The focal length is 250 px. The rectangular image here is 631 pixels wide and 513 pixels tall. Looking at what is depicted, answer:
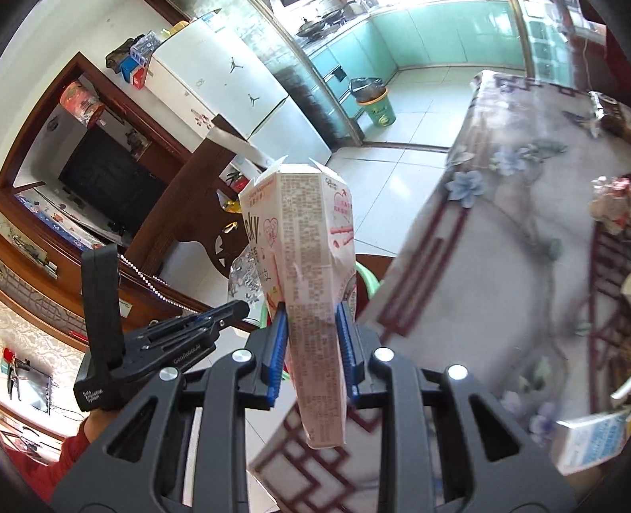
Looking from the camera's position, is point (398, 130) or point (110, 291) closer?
point (110, 291)

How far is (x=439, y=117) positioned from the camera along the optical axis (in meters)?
1.383

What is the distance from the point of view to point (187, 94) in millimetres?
1050

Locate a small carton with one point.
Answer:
(594, 439)

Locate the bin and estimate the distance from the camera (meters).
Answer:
[367,276], 0.393 meters

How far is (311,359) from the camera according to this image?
0.376 ft

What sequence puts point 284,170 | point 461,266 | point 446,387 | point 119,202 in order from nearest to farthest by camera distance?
point 446,387
point 284,170
point 461,266
point 119,202

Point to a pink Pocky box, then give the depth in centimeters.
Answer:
[305, 276], 11.0 centimeters

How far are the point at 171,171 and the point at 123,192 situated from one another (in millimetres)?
1109

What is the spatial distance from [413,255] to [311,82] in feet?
5.200

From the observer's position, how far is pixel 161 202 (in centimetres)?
44.3

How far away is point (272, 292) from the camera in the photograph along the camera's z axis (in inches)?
5.00

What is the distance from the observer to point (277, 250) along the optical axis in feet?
0.364

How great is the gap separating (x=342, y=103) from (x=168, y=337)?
1.988 meters

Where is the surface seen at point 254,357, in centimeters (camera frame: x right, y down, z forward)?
(-2.1, 3.6, 8.0)

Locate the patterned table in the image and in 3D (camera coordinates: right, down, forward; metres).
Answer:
[514, 256], at (0.219, 0.003, 0.204)

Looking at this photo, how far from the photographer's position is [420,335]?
0.233 m

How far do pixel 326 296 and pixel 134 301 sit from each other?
2173 mm

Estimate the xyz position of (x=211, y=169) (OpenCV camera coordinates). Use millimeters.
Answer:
(-229, -190, 482)

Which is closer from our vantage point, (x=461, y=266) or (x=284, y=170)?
(x=284, y=170)

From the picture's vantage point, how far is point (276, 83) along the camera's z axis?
1.295m
